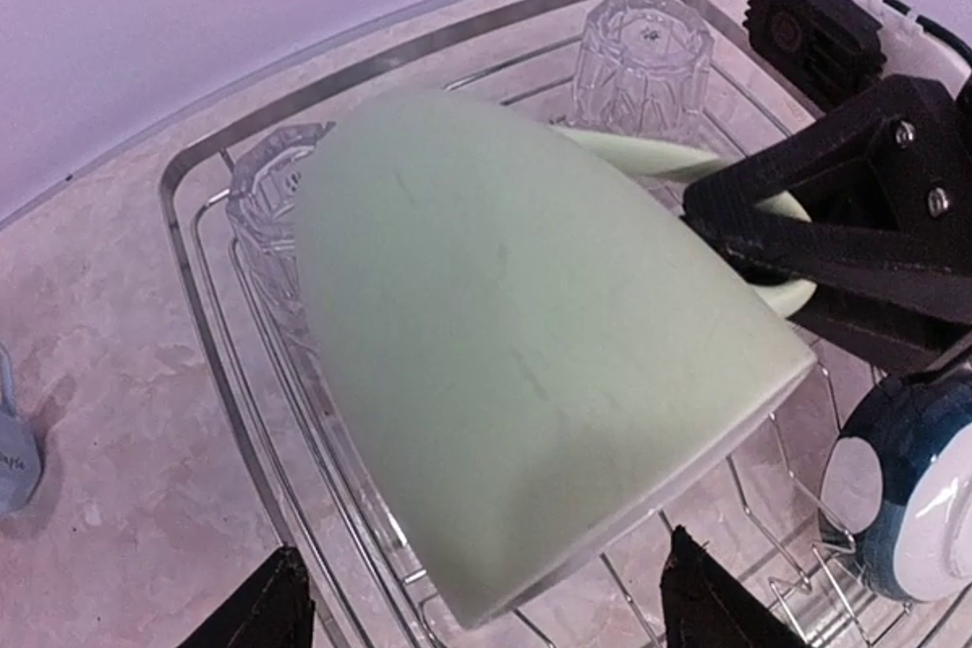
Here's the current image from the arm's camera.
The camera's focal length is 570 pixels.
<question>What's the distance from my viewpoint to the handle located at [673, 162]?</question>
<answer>12.9 centimeters</answer>
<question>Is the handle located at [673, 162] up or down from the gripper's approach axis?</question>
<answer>up</answer>
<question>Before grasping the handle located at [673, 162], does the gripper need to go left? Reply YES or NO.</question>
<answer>NO</answer>
